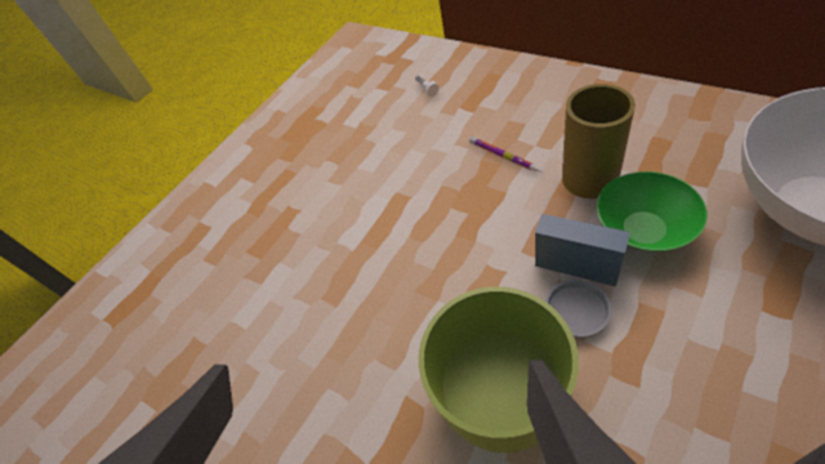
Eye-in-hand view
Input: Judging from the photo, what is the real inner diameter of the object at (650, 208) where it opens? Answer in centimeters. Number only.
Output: 9.0
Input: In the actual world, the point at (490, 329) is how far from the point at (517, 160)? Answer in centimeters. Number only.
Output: 20.9
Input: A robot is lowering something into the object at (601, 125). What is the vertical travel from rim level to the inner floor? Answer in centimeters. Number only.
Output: 9.3
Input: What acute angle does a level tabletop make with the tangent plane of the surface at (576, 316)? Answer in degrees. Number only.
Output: 0
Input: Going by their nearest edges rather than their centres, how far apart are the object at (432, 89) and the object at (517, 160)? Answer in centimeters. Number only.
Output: 10.3
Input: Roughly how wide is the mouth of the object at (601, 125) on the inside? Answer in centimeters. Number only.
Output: 5.2
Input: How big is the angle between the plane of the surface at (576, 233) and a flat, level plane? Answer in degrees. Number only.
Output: 1
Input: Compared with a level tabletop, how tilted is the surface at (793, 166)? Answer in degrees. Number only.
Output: 39
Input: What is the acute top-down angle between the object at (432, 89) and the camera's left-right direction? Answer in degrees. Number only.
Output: 56
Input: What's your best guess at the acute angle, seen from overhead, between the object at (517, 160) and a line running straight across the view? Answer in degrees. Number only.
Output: 42
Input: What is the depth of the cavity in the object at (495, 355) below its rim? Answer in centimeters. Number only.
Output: 6.1
